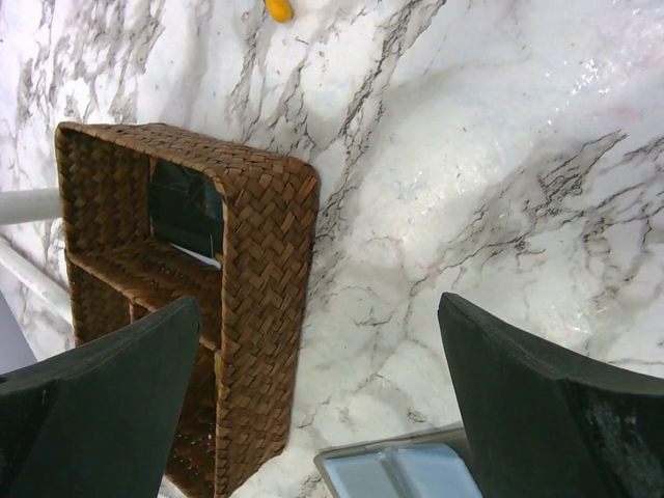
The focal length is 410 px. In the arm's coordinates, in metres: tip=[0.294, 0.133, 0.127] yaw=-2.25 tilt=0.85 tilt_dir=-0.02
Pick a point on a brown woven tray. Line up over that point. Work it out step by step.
Brown woven tray: pixel (126, 274)
Going straight down, the gripper lands at: (435, 246)
Offset right in the image ≈ -0.218 m
Offset up in the image ≈ -0.034 m
Image right, in the arm's axes = (cos(yaw), sin(yaw)) = (cos(-2.25), sin(-2.25)) = (-0.628, -0.778)
Image up, in the arm's axes = (-sin(yaw), cos(yaw)) = (0.778, -0.628)
Move = offset right · image right + offset up · image up = -0.218 · (-0.628, -0.778) + (-0.034) · (0.778, -0.628) = (0.110, 0.191) m
New position = tip + move = (0.294, 0.133) + (0.110, 0.191) = (0.404, 0.324) m
Length of the move = √(0.110² + 0.191²) = 0.220 m
Already lined up (within 0.02 m)? 0.220 ≥ 0.02, so no
